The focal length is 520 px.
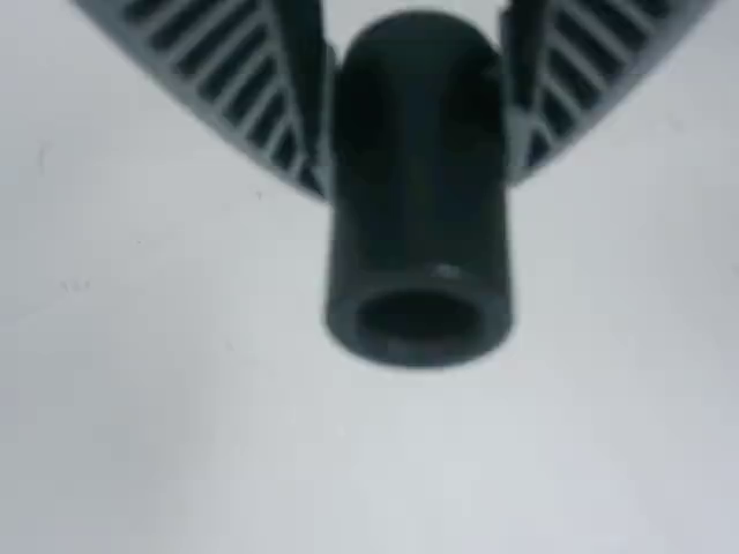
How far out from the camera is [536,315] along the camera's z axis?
0.257 meters
